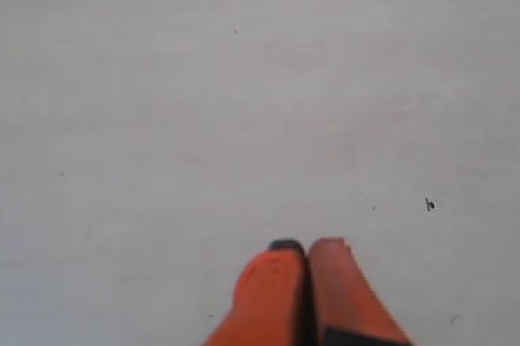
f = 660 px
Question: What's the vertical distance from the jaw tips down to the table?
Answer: Roughly 23.4 centimeters.

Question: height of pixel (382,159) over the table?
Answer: Roughly 0.0 centimeters.

